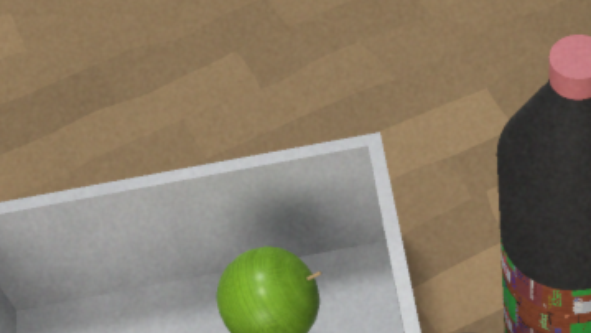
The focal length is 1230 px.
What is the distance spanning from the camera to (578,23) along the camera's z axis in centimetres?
104.7

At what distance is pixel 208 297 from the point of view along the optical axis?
93.5cm

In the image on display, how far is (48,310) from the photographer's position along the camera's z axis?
95.2 centimetres

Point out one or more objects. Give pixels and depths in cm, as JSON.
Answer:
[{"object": "bottle", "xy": [572, 228], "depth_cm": 66.3}]

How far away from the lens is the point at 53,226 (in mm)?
880

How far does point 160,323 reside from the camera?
92.8cm
